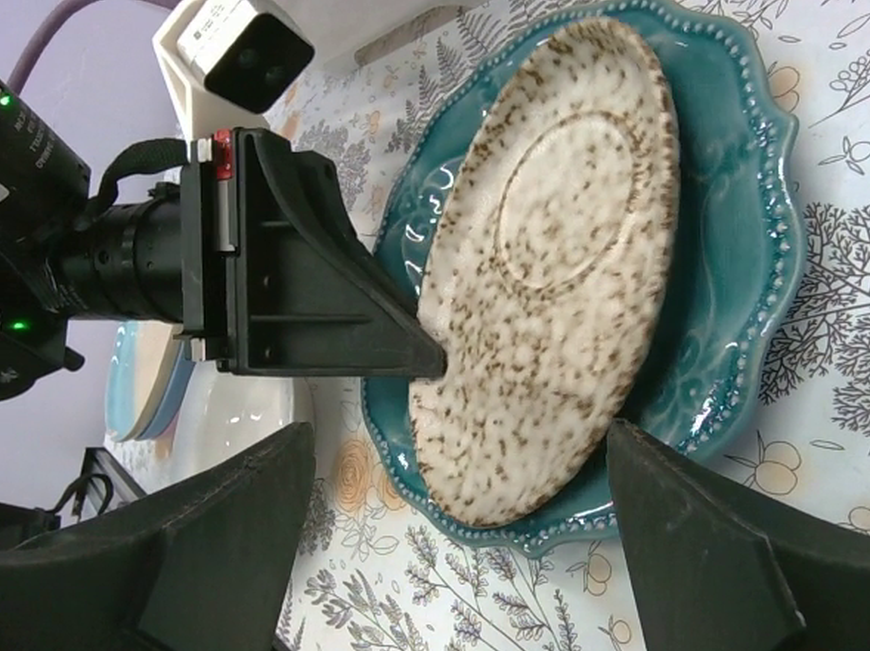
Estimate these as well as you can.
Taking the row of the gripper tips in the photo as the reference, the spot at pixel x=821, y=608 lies below it.
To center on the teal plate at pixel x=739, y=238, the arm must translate right.
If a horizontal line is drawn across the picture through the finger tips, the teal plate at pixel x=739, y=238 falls above it.
